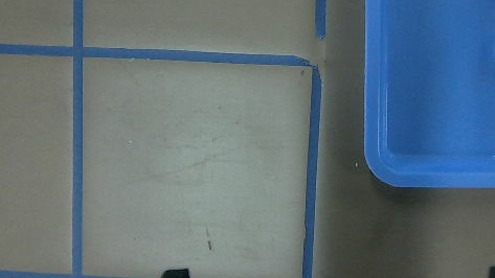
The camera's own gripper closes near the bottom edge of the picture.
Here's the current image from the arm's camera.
**Can you tell me the distance from the gripper's fingers to the tray seen at 439,151 in cm? Reply in plain English.**
Distance from the fingertips to the tray seen at 439,151: 34.9 centimetres.

